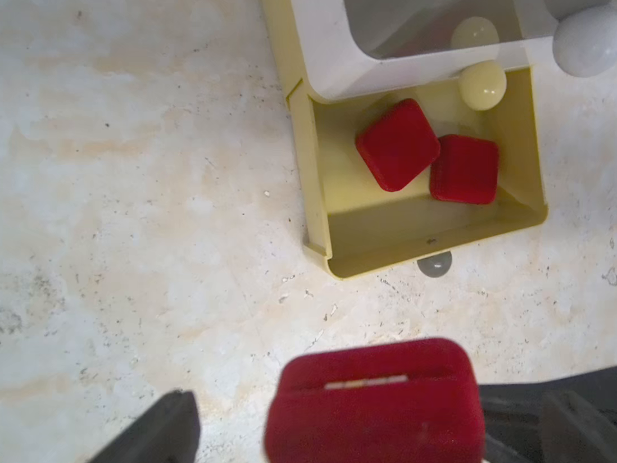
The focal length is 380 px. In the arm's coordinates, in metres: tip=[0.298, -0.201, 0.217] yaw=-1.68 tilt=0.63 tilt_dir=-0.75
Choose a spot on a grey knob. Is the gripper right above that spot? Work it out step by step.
Grey knob: at (433, 266)
Where the gripper would land: (358, 403)
Error right in the image ≈ 0.149 m
Error up in the image ≈ -0.005 m, after correcting for the viewing angle (in raw pixels, the point is above the landing spot)
Image right, in the arm's axes = (cos(yaw), sin(yaw)) = (cos(-1.68), sin(-1.68)) = (-0.109, -0.994)
Image up, in the arm's axes = (-sin(yaw), cos(yaw)) = (0.994, -0.109)
Move = error right · image right + error up · image up = 0.149 · (-0.109, -0.994) + (-0.005) · (0.994, -0.109) = (-0.021, -0.148) m
Goal = tip + move = (0.298, -0.201) + (-0.021, -0.148) = (0.277, -0.349) m
Distance to move = √((-0.021)² + (-0.148)²) = 0.149 m
Lined up (within 0.02 m)? 0.149 ≥ 0.02, so no
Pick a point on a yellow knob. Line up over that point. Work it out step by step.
Yellow knob: at (482, 84)
Where the gripper would land: (358, 403)
Error right in the image ≈ 0.116 m
Error up in the image ≈ 0.111 m
Image right, in the arm's axes = (cos(yaw), sin(yaw)) = (cos(-1.68), sin(-1.68)) = (-0.109, -0.994)
Image up, in the arm's axes = (-sin(yaw), cos(yaw)) = (0.994, -0.109)
Move = error right · image right + error up · image up = 0.116 · (-0.109, -0.994) + 0.111 · (0.994, -0.109) = (0.098, -0.127) m
Goal = tip + move = (0.298, -0.201) + (0.098, -0.127) = (0.396, -0.328) m
Distance to move = √(0.098² + (-0.127)²) = 0.160 m
Lined up to begin with (within 0.02 m)? 0.160 ≥ 0.02, so no
